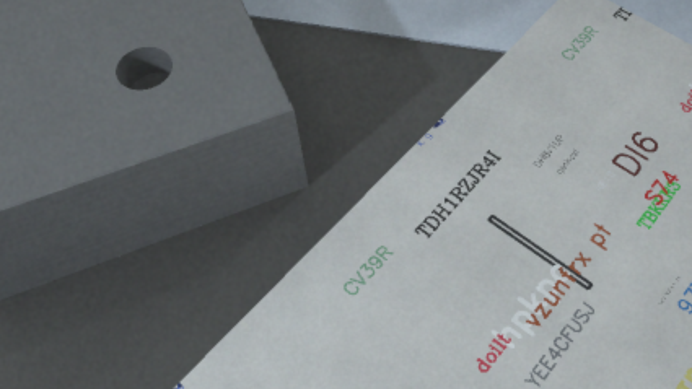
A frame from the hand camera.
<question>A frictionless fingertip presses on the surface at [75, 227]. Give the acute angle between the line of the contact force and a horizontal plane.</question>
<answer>Approximately 0 degrees</answer>
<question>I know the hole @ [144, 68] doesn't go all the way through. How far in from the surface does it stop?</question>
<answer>Approximately 1.1 centimetres</answer>
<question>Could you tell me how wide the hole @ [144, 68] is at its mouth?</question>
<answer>Approximately 1.6 centimetres</answer>
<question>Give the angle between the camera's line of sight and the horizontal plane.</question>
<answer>Approximately 59 degrees</answer>
